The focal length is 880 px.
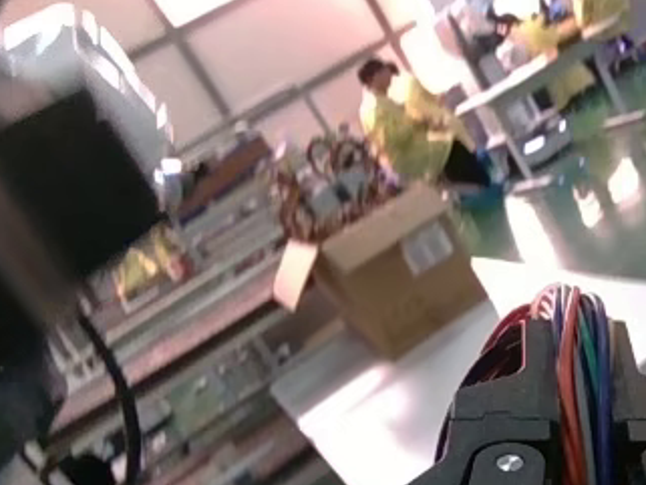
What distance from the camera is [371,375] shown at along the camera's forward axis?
1818mm

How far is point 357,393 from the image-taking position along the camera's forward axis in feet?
5.797

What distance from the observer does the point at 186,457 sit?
8.672 ft

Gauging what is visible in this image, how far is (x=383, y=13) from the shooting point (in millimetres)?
8517

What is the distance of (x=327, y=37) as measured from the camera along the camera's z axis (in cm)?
844.4

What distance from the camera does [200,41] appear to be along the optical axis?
8.303 meters

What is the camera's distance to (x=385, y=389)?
5.534ft

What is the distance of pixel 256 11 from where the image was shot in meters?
8.351

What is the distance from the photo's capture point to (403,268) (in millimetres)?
1757
